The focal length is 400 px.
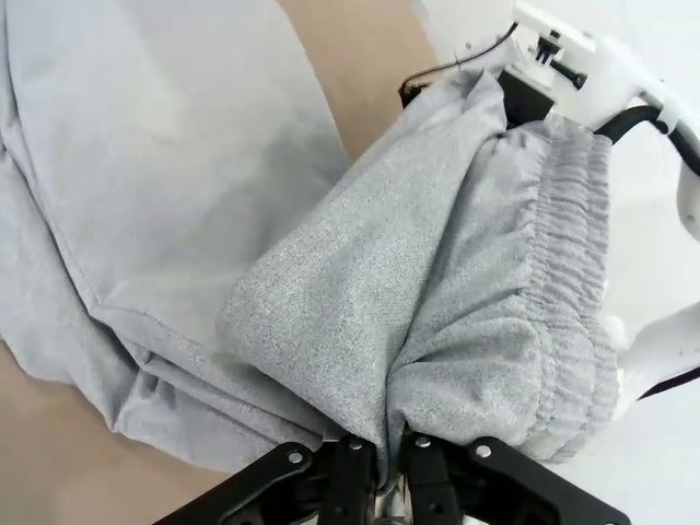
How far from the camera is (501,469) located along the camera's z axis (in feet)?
0.281

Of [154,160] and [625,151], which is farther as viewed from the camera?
[625,151]

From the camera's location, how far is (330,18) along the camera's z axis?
1.345 feet

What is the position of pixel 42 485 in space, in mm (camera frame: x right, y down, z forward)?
(-172, 122, 148)

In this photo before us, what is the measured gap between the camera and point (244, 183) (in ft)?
0.967

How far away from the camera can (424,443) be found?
0.334 feet

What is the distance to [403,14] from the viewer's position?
0.570 meters

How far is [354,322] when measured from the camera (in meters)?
0.120

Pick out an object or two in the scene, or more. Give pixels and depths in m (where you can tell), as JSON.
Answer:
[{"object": "grey cloth", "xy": [438, 306], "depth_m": 0.131}, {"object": "elastic band", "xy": [568, 273]}]

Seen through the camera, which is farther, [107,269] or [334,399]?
[107,269]

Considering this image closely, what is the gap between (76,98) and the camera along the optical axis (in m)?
0.191

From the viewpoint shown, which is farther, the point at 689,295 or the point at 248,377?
the point at 689,295

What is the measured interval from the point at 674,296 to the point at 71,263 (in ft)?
6.566

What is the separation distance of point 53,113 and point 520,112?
1.115 feet

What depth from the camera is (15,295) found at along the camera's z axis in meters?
0.158

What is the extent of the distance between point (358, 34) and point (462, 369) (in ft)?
1.558

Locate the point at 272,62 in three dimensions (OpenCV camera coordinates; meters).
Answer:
(-0.070, -0.190, 0.330)

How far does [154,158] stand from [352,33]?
332 millimetres
